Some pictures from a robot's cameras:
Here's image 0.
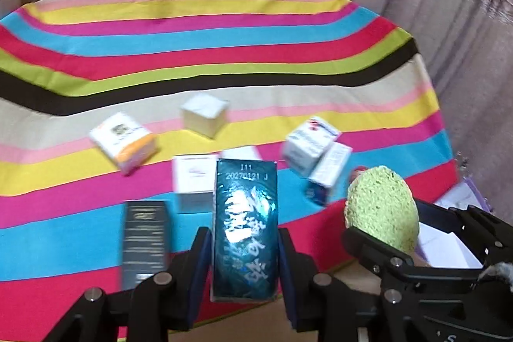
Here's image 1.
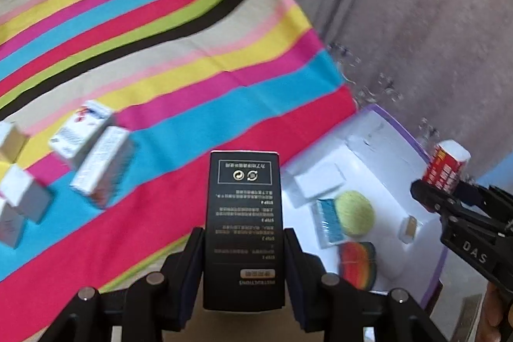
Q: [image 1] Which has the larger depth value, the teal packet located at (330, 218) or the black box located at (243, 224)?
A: The teal packet
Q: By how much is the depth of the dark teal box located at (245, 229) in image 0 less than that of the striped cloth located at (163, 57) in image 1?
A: 22.0 centimetres
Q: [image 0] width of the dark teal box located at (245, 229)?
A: About 2.9 centimetres
